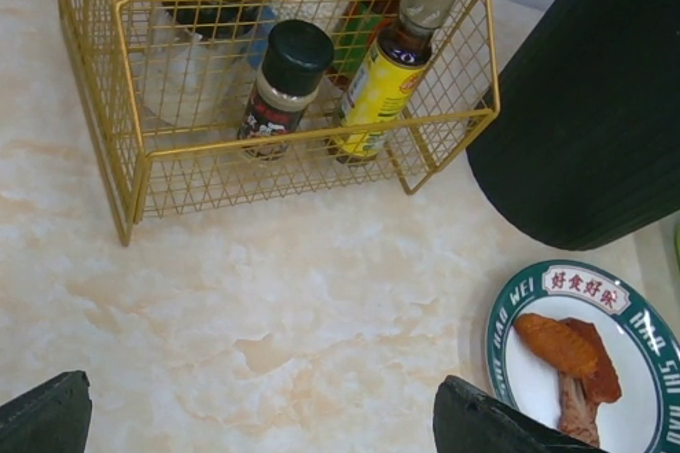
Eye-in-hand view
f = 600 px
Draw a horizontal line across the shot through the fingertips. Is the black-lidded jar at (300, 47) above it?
yes

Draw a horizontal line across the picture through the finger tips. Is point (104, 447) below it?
yes

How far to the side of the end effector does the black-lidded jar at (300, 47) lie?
0.026 m right

